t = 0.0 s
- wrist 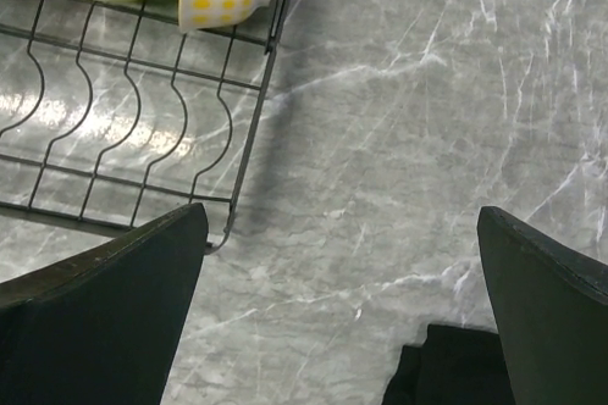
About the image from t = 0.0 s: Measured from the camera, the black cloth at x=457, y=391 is 15 in away.
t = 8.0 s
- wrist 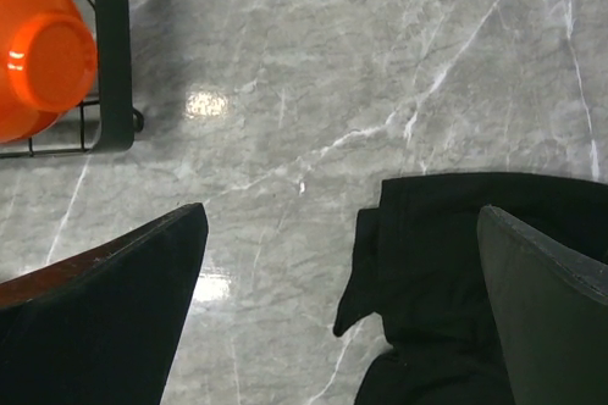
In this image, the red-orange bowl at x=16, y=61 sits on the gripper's left.
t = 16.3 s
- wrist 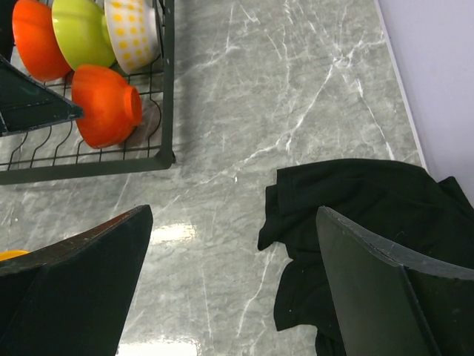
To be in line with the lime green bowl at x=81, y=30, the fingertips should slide 9 in left.
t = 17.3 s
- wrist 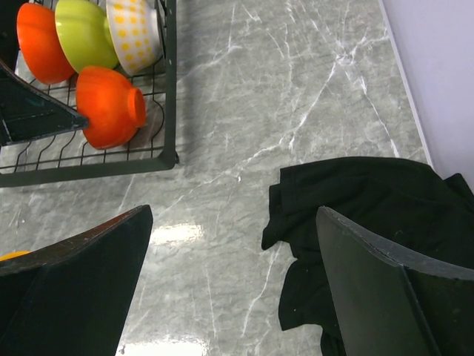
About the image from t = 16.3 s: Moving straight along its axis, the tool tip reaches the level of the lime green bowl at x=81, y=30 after 13 in.
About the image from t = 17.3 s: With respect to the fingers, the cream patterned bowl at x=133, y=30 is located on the left.
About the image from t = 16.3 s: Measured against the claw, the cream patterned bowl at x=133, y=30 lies left.
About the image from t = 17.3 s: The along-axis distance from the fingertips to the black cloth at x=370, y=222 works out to 4 in.
